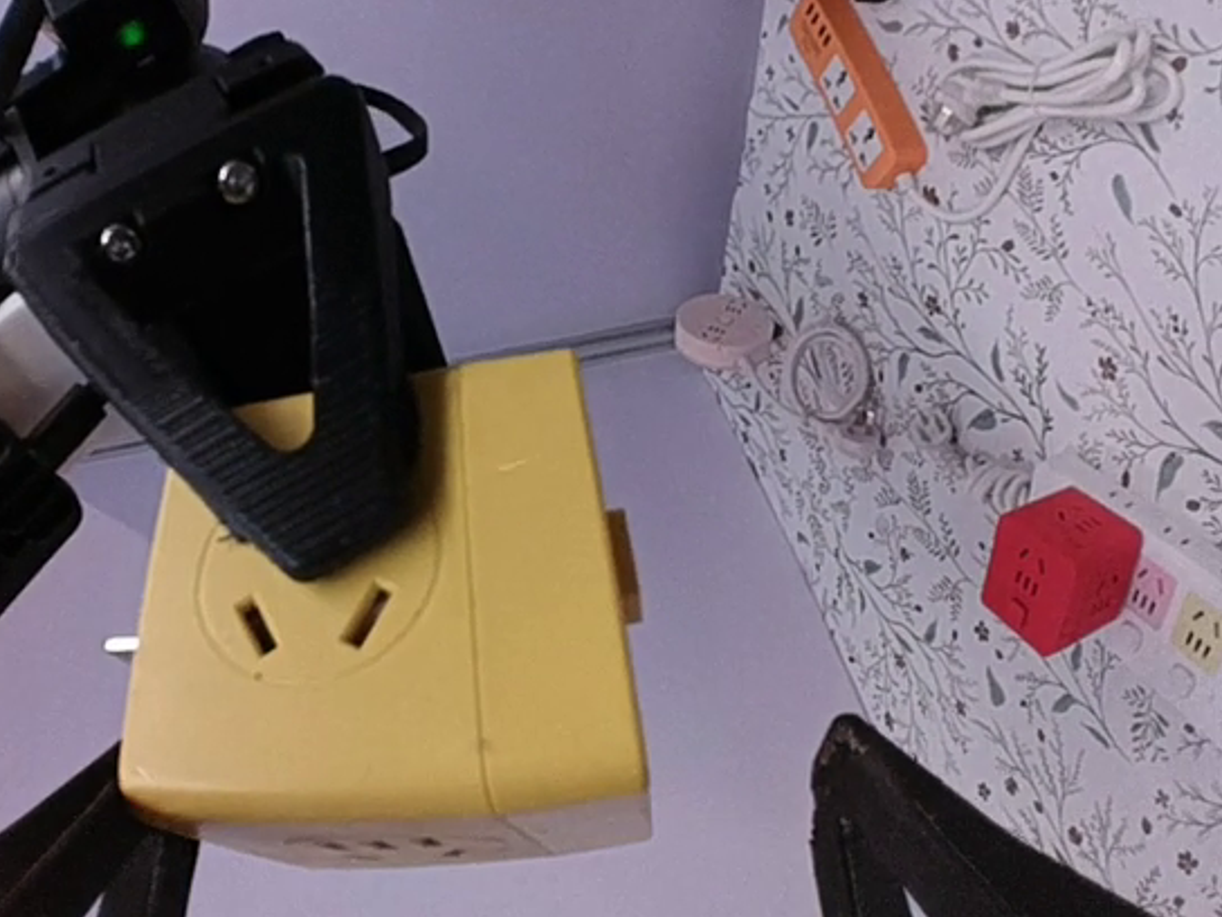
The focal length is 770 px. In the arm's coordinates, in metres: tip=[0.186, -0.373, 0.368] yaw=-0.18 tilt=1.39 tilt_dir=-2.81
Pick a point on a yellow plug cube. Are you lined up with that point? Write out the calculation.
Yellow plug cube: at (463, 634)
Where the gripper would land if lowered vertically: right of the image
Error right in the image ≈ -0.013 m
Error up in the image ≈ 0.025 m
Image right, in the arm's axes = (cos(yaw), sin(yaw)) = (cos(-0.18), sin(-0.18)) = (0.984, -0.179)
Image up, in the arm's axes = (-sin(yaw), cos(yaw)) = (0.179, 0.984)
Move = error right × image right + error up × image up = -0.013 × (0.984, -0.179) + 0.025 × (0.179, 0.984) = (-0.008, 0.027) m
Goal = tip + move = (0.186, -0.373) + (-0.008, 0.027) = (0.178, -0.346) m
Length of the move = √((-0.008)² + 0.027²) = 0.028 m
Lined up (within 0.02 m)? 0.028 ≥ 0.02, so no
